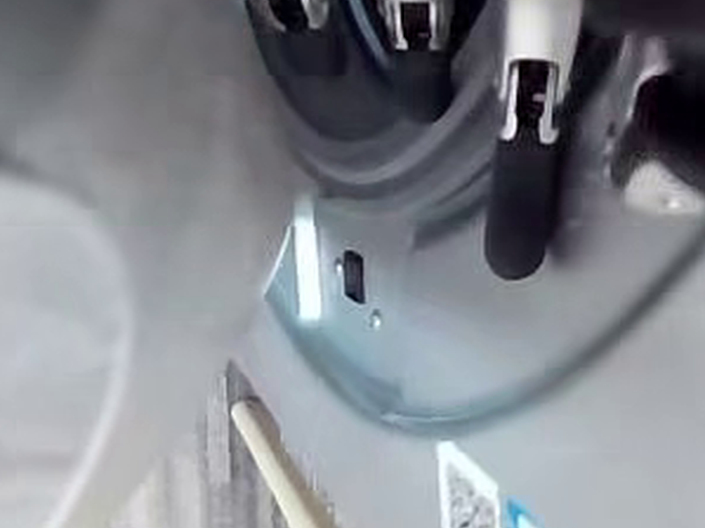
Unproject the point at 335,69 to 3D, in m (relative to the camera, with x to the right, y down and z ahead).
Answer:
(-0.004, -0.046, 0.170)

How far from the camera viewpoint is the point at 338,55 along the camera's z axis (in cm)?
16.2

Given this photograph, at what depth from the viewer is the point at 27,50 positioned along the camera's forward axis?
0.281ft

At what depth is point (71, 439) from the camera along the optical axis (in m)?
0.133

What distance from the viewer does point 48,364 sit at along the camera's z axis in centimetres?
10.9

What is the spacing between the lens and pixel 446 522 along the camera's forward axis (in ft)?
0.709

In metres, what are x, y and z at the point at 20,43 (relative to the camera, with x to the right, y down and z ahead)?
(-0.036, -0.024, 0.085)

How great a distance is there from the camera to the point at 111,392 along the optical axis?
0.402 feet

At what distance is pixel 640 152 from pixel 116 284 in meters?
0.080

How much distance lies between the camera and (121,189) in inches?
4.04

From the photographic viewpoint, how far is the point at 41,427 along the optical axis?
0.132 metres

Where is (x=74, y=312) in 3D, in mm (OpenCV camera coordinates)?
(-36, 6, 106)

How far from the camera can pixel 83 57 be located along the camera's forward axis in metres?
0.091
